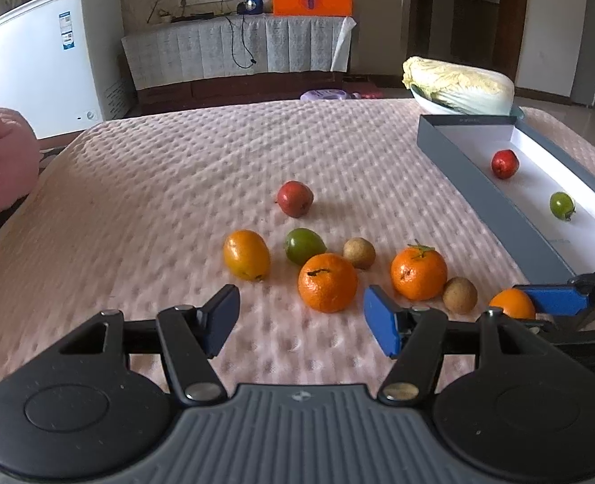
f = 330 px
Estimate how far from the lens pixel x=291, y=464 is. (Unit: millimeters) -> 44 mm, roughly.
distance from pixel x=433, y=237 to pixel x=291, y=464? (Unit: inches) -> Close to 10.4 in.
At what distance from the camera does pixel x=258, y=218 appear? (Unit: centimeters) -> Around 30.0 cm.
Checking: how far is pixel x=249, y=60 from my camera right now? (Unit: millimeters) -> Approximately 1549 mm.
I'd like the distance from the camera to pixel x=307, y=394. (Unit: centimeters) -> About 6.0 cm.
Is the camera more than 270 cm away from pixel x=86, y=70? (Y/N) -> N.
